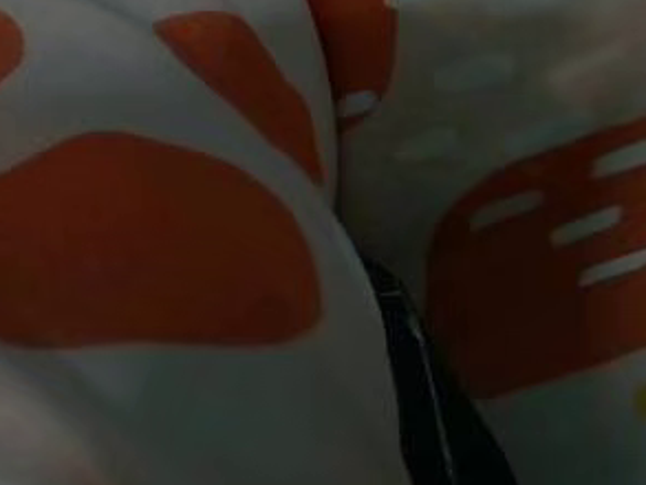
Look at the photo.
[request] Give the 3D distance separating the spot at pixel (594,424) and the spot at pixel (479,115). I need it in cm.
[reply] 3.4
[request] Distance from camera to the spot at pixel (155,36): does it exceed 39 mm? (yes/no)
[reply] Yes
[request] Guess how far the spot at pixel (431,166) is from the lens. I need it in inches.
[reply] 4.0
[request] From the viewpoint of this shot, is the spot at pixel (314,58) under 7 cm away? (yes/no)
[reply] No
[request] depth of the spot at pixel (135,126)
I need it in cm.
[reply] 6.9
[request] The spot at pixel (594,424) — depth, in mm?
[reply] 86
